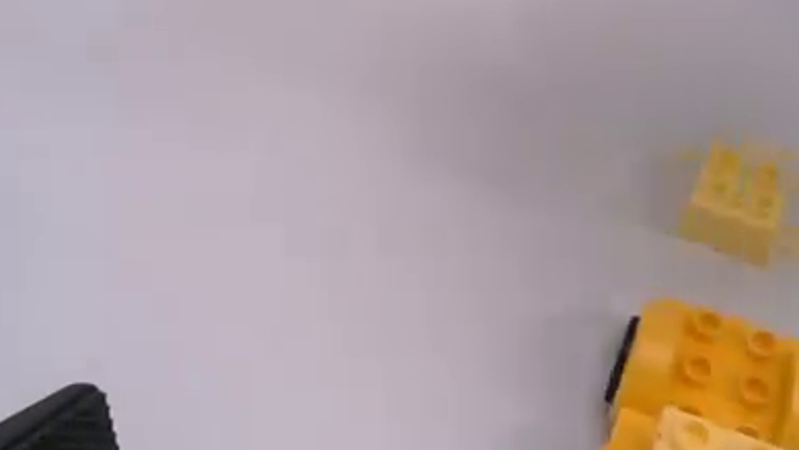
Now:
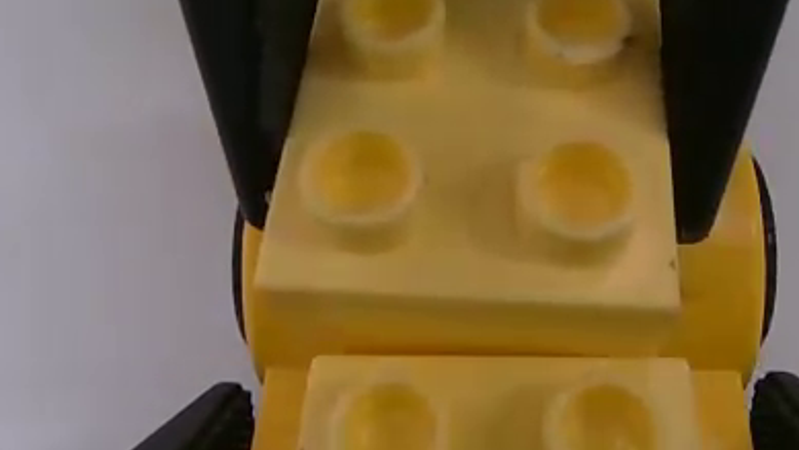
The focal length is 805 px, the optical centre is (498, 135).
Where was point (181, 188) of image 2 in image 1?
[561, 307]
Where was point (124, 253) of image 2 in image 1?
[535, 330]
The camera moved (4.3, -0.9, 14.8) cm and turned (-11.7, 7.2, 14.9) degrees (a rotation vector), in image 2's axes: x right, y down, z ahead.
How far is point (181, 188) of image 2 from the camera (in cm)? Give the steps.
In image 1: (561, 307)
Lens distortion: small
Without the rotation = (561, 307) rotated by (11.7, -7.2, -14.9) degrees = (480, 133)
Disparity in x = 480 - 181 = 299 px
Pixels from centre = 480 - 498 = -18 px
Depth = (focal length × move right - pixels from centre × move ahead) / disparity = (805 × 4.3 - (-18) × 14.8) / 299 = (3461.5 - (-266.4)) / 299 = 3727.9 / 299 = 12.5 cm
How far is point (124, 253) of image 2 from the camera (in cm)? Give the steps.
In image 1: (535, 330)
Lens distortion: small
Without the rotation = (535, 330) rotated by (11.7, -7.2, -14.9) degrees = (461, 161)
Disparity in x = 461 - 124 = 337 px
Pixels from centre = 461 - 498 = -37 px
Depth = (focal length × move right - pixels from centre × move ahead) / disparity = (805 × 4.3 - (-37) × 14.8) / 337 = (3461.5 - (-547.6)) / 337 = 4009.1 / 337 = 11.9 cm
